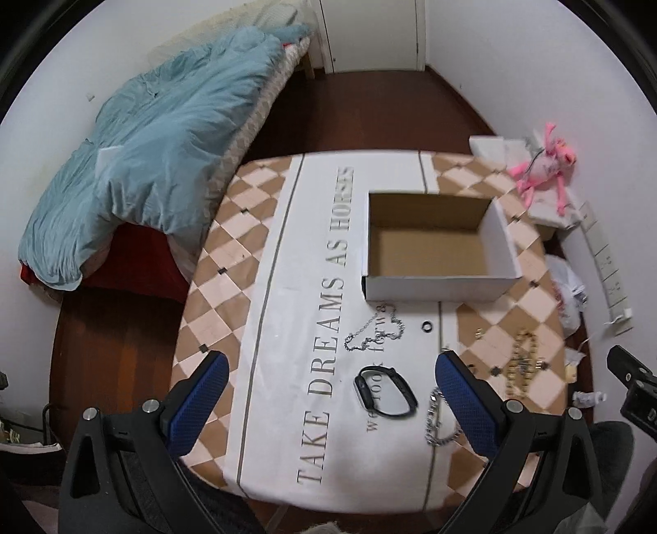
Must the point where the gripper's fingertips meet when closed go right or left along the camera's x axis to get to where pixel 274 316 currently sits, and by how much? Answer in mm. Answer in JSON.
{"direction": "left", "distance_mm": 72}

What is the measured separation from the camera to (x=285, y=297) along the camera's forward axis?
0.332 m

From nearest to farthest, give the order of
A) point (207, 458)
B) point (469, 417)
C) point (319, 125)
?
point (469, 417)
point (207, 458)
point (319, 125)

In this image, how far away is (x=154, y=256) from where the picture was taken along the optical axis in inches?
18.75

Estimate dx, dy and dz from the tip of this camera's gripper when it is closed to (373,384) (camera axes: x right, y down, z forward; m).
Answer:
(0.050, 0.085, 0.137)

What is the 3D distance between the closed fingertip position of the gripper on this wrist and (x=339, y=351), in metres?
0.168

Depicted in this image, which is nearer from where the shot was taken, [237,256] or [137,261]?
[237,256]

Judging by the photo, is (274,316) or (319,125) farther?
(319,125)

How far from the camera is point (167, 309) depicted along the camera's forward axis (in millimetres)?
878

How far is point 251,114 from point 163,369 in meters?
0.947

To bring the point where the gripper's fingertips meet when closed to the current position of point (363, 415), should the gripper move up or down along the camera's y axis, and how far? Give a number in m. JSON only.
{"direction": "down", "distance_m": 0.119}

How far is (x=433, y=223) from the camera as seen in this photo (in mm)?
343

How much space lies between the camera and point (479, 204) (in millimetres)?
290

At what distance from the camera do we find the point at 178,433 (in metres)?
0.059

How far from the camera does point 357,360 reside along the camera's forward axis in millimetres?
282

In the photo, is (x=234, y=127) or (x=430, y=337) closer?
(x=430, y=337)

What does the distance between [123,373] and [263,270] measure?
100.7 cm

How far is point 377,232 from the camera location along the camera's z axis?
1.162ft

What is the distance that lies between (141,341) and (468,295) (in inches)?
45.22

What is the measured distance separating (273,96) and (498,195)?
836 millimetres

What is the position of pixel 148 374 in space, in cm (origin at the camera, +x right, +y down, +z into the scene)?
(-73.0, 38.4, 76.5)

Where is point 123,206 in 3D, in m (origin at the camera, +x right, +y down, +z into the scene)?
(-0.380, -0.133, 0.334)

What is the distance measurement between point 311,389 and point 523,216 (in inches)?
16.98

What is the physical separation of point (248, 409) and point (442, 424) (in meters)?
0.232

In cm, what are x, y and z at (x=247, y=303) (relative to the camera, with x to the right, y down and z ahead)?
(-11.3, 3.4, 33.5)

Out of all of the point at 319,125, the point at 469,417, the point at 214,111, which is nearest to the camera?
the point at 469,417

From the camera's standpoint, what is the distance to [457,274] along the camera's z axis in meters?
0.308
